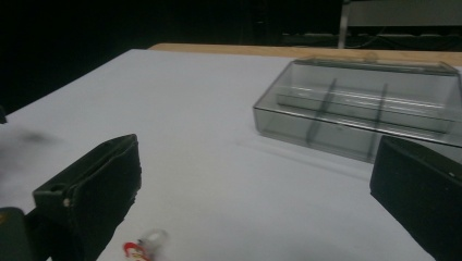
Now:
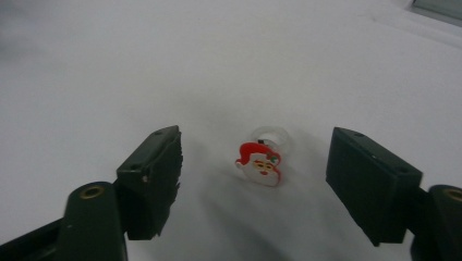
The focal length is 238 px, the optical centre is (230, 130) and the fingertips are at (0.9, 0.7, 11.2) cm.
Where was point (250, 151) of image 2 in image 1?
[127, 247]
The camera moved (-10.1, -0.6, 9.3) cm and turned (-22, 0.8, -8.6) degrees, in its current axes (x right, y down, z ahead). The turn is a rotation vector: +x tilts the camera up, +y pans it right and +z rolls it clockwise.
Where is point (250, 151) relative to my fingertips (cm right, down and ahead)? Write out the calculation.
Match in image 1: (127, 247)
Lens distortion: small
Corrected for the turn = (127, 247) rotated by (22, -0.8, 8.6) degrees = (124, 133)
Shift in x = 124 - 250 = -126 px
Pixels from centre = 124 - 230 = -106 px
Depth = (focal length * move right - pixels from centre * move ahead) / shift = (238 * (-10.1) - (-106) * 9.3) / (-126) = (-2403.8 - (-985.8)) / (-126) = -1418 / (-126) = 11.3 cm
Right of the camera = (x - centre x) * depth / focal length = (250 - 230) * 11.3 / 238 = 0.9 cm
Down from the camera = (y - centre y) * depth / focal length = (151 - 130) * 11.3 / 238 = 1.0 cm
Offset = (right, down, depth) - fingertips = (0.9, 1.0, 11.3) - (0.9, 0.7, 11.2) = (0.0, 0.3, 0.1) cm
Would closing now pinch that exact spot? yes
